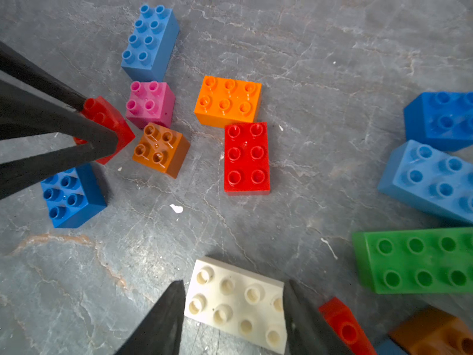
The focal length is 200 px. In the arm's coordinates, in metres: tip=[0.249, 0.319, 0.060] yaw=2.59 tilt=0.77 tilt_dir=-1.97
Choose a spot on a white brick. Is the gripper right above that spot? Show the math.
White brick: pixel (233, 303)
Going straight down, the gripper lands at: (241, 278)
Offset right in the image ~ -0.005 m
Offset up in the image ~ -0.013 m
Image right, in the arm's axes = (cos(yaw), sin(yaw)) = (cos(2.59), sin(2.59)) = (-0.852, 0.524)
Image up, in the arm's axes = (-sin(yaw), cos(yaw)) = (-0.524, -0.852)
Move = offset right * image right + offset up * image up = -0.005 * (-0.852, 0.524) + (-0.013) * (-0.524, -0.852) = (0.011, 0.008) m
Target = tip + move = (0.249, 0.319) + (0.011, 0.008) = (0.260, 0.327) m
Distance to move = sqrt(0.011**2 + 0.008**2) = 0.014 m
Lined up (within 0.02 m)? 0.014 < 0.02, so yes
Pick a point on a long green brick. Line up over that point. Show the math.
Long green brick: pixel (427, 261)
Going straight down, the gripper lands at: (241, 278)
Offset right in the image ~ 0.106 m
Offset up in the image ~ 0.011 m
Image right, in the arm's axes = (cos(yaw), sin(yaw)) = (cos(2.59), sin(2.59)) = (-0.852, 0.524)
Image up, in the arm's axes = (-sin(yaw), cos(yaw)) = (-0.524, -0.852)
Move = offset right * image right + offset up * image up = 0.106 * (-0.852, 0.524) + 0.011 * (-0.524, -0.852) = (-0.096, 0.046) m
Target = tip + move = (0.249, 0.319) + (-0.096, 0.046) = (0.153, 0.365) m
Distance to move = sqrt((-0.096)**2 + 0.046**2) = 0.106 m
Lined up before the move (within 0.02 m)? 0.106 >= 0.02, so no
